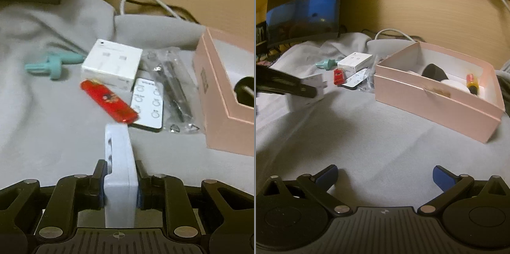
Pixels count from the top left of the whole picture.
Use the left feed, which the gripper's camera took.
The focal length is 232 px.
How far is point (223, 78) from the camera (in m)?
0.248
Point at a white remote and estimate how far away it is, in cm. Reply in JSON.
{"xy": [148, 102], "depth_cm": 27.5}
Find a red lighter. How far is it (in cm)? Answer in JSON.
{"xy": [108, 99], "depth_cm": 25.9}
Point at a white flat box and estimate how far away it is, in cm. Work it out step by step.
Pixel: (113, 63)
Edges: (86, 57), (137, 71)
Size in pixels = √((137 − 86)² + (71 − 57)²) = 53 px
Actual size ≈ 6.7 cm
Depth = focal length × actual size / size in pixels = 232 × 6.7 / 53 = 29.3 cm
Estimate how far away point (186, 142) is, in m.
0.246
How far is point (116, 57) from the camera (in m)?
0.300
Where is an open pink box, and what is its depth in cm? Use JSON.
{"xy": [218, 104], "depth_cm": 24.2}
